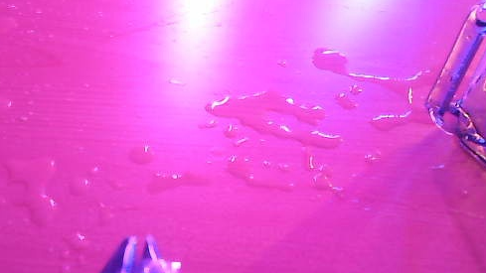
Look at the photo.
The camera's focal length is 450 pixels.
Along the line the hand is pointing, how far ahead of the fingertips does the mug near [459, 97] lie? 17.4 cm
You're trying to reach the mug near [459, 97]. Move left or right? Right
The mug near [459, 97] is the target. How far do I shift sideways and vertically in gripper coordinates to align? Right 17.7 cm, down 6.7 cm
